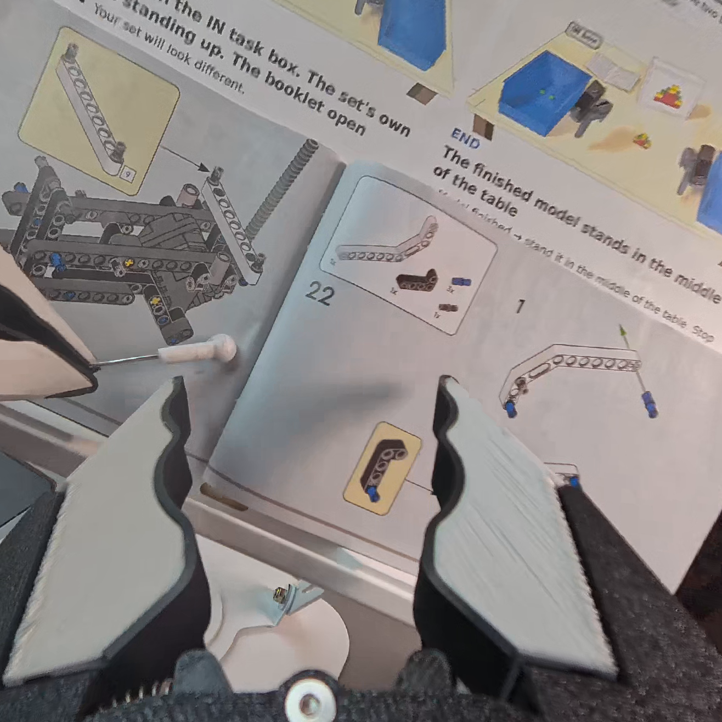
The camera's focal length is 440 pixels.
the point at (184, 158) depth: 163 mm
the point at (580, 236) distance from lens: 171 mm
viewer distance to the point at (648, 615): 66 mm
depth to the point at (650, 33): 178 mm
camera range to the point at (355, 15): 173 mm
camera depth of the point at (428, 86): 173 mm
